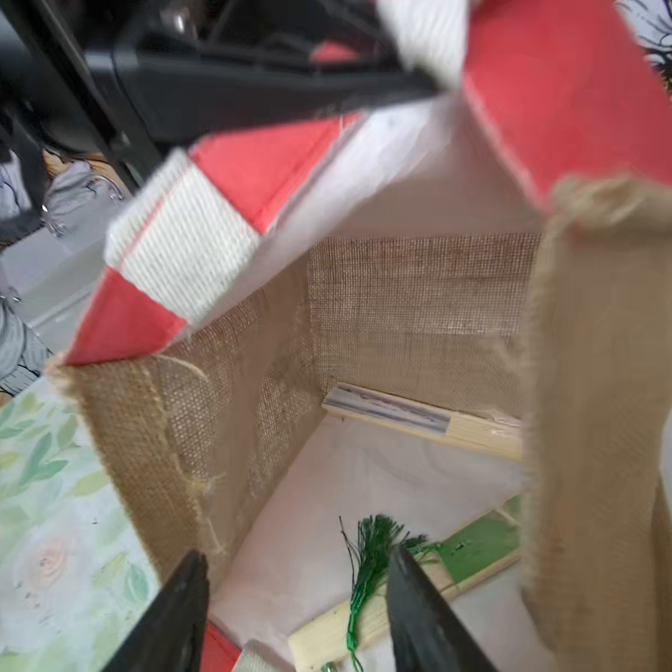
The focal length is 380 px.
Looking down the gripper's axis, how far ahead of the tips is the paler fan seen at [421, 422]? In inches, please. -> 7.9
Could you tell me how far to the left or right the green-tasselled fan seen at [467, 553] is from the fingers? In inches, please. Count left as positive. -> -4.5
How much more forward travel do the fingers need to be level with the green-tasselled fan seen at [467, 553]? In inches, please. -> 4.3
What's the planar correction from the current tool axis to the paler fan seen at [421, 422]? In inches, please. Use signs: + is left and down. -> [-4.1, 4.3]
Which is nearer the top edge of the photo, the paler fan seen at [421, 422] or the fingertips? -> the paler fan seen at [421, 422]
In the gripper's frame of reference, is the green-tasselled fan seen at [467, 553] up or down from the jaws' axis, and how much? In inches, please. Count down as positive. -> 5.6
